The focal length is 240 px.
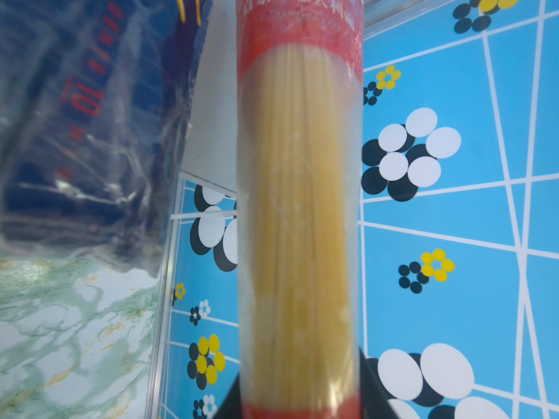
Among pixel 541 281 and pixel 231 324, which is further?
pixel 231 324

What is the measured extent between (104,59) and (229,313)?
0.418 m

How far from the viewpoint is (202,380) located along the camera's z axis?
1.440 ft

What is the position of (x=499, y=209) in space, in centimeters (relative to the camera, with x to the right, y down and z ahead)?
(22.1, 0.0, 21.6)

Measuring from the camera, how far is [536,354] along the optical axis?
18.9cm

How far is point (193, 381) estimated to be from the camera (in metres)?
0.448

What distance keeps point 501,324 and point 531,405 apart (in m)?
0.062

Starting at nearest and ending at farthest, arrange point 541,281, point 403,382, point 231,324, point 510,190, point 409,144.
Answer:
1. point 403,382
2. point 541,281
3. point 510,190
4. point 409,144
5. point 231,324

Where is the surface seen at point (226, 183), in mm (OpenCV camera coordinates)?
(-32, -16, 153)

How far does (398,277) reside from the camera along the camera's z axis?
10.46 inches

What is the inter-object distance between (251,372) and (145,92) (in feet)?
0.265

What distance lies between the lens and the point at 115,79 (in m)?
0.067

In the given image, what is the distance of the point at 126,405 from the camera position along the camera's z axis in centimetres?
7.1

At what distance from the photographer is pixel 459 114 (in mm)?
246

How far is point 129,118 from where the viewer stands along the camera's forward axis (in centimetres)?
7.0

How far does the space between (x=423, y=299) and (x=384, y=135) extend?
0.192m

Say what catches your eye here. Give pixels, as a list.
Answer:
- red spaghetti pack (300, 217)

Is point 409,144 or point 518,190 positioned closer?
point 518,190
